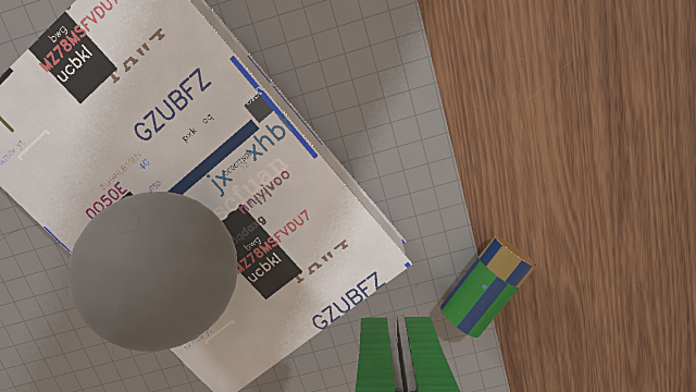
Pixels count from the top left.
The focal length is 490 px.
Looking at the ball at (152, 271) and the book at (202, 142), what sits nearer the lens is the ball.
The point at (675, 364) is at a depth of 295 mm.
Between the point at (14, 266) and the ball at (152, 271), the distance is 159 mm.
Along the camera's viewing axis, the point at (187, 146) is 229 mm out.
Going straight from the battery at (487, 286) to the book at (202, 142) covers 159 mm.
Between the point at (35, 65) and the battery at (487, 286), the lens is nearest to the point at (35, 65).
